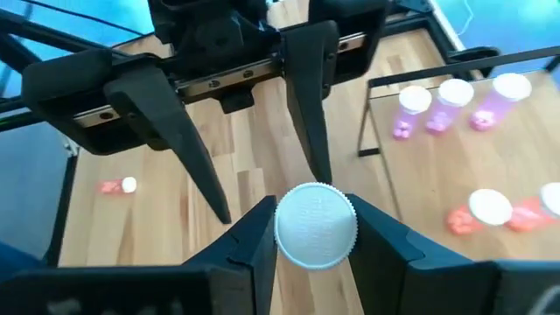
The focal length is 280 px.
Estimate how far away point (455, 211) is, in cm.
25.4
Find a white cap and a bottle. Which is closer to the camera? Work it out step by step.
White cap: at (316, 223), depth ≈ 8.9 cm
Bottle: at (456, 91), depth ≈ 24.8 cm
Depths: 8.9 < 24.8
Closer to the camera: white cap
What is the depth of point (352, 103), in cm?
49.7
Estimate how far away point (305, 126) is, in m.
0.127
